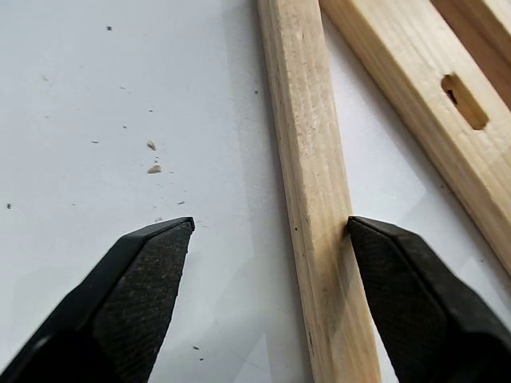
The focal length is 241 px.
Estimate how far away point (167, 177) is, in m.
0.12
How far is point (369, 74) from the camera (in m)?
0.13
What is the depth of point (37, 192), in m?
0.11
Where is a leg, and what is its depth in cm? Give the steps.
Location: (315, 200)
Edges: (285, 197), (348, 186)
Size in the image = √((348 - 285)² + (197 - 186)²) = 64 px
True size ≈ 2.9 cm
Distance from the camera = focal length × true size / size in the image = 241 × 2.9 / 64 = 10.9 cm
